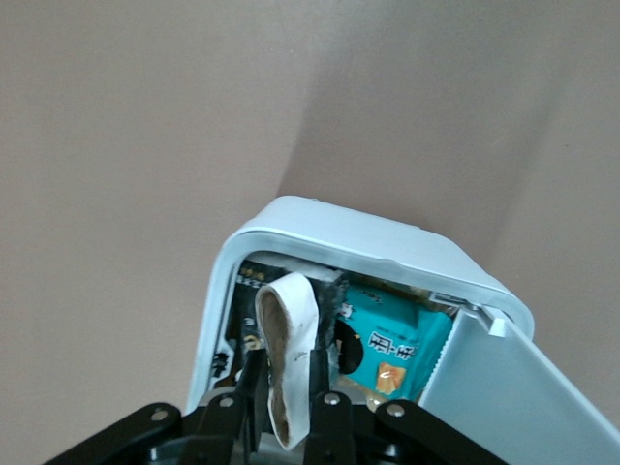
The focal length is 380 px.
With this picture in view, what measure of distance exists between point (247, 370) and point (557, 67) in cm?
26.5

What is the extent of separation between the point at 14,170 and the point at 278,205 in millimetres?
218

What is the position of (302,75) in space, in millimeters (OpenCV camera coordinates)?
(-7, -108, 254)

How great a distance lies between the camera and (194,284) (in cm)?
30.2

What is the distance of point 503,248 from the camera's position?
0.911 ft

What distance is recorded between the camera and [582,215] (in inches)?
10.54

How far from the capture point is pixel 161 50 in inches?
10.05

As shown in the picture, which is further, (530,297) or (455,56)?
(530,297)

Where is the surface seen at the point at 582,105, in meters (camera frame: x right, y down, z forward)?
(0.180, -0.086, 0.248)

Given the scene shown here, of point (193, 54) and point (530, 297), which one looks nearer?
point (193, 54)

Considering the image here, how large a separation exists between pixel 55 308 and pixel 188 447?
295mm

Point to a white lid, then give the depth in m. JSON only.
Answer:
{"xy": [504, 397], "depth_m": 0.149}

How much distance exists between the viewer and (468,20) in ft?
0.78

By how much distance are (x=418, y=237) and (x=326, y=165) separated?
8.4 centimetres

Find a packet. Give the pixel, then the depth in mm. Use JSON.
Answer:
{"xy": [387, 344], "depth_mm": 187}

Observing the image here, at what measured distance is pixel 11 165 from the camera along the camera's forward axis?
0.28 meters

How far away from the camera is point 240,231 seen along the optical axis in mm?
165

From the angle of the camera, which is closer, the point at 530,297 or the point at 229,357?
the point at 229,357

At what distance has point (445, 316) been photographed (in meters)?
0.18
